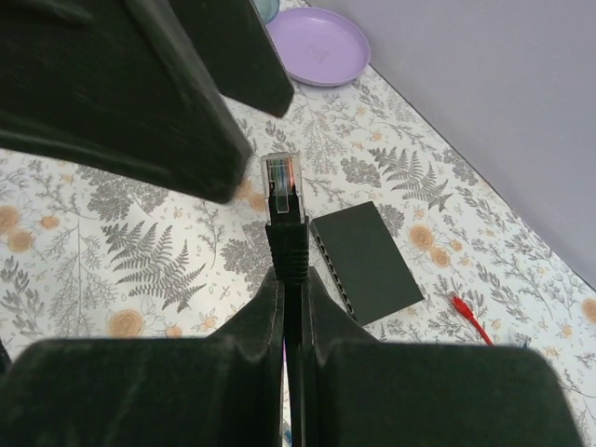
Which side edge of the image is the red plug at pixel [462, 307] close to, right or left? right
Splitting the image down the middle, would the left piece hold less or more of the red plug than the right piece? less
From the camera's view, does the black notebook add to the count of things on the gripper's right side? yes
